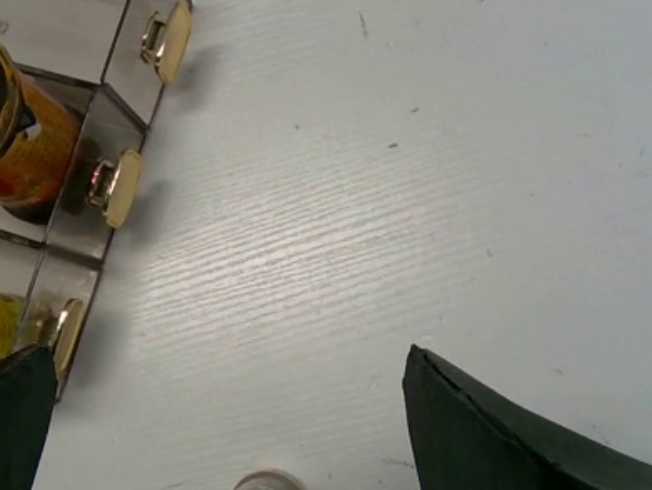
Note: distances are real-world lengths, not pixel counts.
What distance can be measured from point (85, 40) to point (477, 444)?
0.347 metres

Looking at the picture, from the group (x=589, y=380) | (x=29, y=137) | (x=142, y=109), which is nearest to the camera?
(x=29, y=137)

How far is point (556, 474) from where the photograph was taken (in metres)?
0.082

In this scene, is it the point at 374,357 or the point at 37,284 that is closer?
the point at 37,284

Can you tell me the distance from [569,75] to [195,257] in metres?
0.213

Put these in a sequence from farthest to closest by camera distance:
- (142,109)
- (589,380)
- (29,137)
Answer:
(142,109)
(589,380)
(29,137)

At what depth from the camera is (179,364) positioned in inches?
13.28

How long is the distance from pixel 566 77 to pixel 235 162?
0.571 feet

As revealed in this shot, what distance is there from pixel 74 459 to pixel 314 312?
0.497 ft

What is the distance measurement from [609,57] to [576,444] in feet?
0.990

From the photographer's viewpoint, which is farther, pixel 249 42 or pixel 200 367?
pixel 249 42

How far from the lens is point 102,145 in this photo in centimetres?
31.6

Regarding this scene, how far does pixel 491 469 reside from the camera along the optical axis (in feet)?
0.328

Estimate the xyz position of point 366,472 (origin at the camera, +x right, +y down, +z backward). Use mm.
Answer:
(20, 113, -322)

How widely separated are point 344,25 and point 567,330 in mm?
196

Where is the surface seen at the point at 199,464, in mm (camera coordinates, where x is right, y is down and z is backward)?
(-66, 114, -328)

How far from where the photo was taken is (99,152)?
314 mm

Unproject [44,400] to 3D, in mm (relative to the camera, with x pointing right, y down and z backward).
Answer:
(-61, 34, -135)

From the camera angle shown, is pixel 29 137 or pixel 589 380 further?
pixel 589 380

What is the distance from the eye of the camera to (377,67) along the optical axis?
0.358 metres

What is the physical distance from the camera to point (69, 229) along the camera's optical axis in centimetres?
30.3

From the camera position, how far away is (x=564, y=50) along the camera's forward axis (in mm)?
352

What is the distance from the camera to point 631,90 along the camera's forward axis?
34.6cm
